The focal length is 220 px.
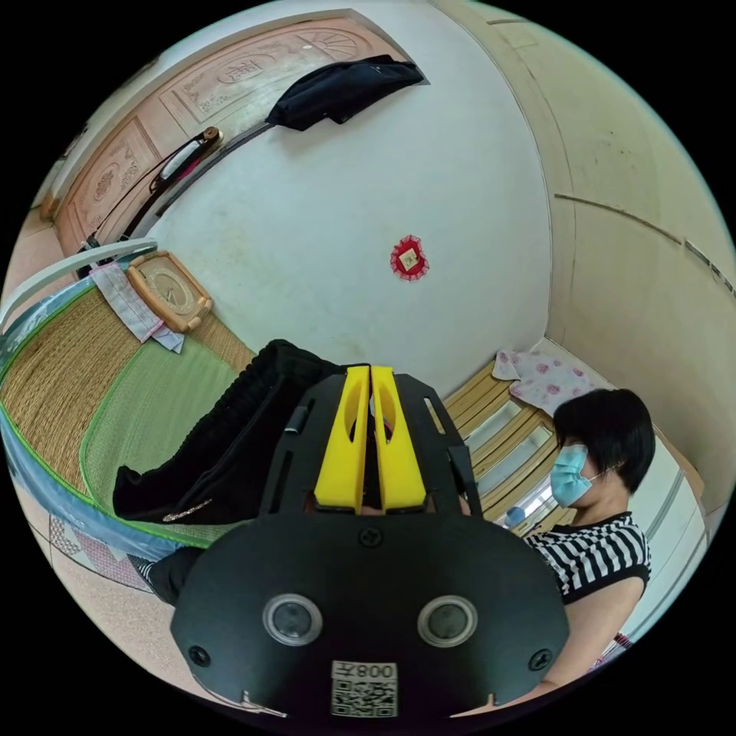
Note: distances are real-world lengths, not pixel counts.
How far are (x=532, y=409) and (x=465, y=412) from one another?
2.816 feet

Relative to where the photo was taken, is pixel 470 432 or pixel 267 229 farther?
pixel 470 432

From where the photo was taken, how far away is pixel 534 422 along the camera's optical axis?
82.15 inches

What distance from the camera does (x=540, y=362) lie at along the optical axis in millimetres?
2388

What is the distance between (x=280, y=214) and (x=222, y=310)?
2.288 feet

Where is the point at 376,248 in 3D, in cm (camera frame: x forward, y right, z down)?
(132.0, 3.2, -86.7)

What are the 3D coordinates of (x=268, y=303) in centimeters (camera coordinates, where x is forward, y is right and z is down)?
(126.5, -66.9, -46.4)

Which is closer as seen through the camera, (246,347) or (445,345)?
(246,347)

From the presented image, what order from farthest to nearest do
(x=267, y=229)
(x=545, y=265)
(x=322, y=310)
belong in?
(x=545, y=265) > (x=322, y=310) > (x=267, y=229)

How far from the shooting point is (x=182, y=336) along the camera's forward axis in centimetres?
77.3

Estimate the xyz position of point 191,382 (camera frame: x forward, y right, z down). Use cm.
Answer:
(71.8, -75.9, 2.9)

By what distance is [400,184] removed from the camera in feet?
3.569

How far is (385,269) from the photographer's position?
144.2 centimetres

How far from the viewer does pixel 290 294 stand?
1292 mm

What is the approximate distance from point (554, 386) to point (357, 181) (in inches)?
115.22

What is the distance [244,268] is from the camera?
3.512 feet

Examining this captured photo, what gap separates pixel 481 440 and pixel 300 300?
2.389m

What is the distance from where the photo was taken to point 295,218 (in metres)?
1.018

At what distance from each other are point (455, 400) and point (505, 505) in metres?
1.423

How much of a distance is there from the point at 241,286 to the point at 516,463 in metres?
3.025

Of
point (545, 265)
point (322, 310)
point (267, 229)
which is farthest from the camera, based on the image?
point (545, 265)

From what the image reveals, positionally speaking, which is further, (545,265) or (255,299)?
(545,265)

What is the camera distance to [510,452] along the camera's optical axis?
81.09 inches
